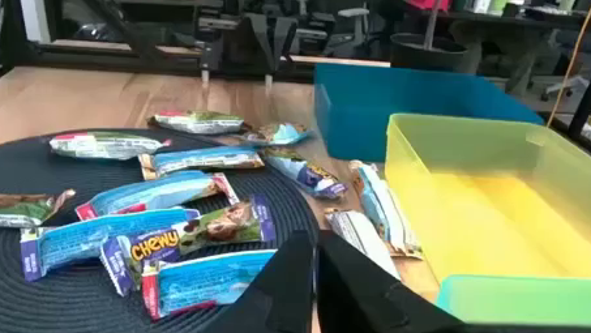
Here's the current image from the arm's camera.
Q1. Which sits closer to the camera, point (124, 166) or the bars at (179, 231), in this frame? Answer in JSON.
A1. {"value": "bars at (179, 231)"}

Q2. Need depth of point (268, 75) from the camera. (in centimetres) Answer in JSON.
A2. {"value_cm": 71.7}

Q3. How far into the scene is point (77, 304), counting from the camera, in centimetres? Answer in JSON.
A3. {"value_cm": 26.6}

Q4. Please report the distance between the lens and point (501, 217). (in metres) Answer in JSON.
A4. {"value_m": 0.433}

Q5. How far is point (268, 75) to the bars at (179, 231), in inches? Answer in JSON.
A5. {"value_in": 17.7}

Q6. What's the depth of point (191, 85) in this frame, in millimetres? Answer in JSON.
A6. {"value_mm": 665}

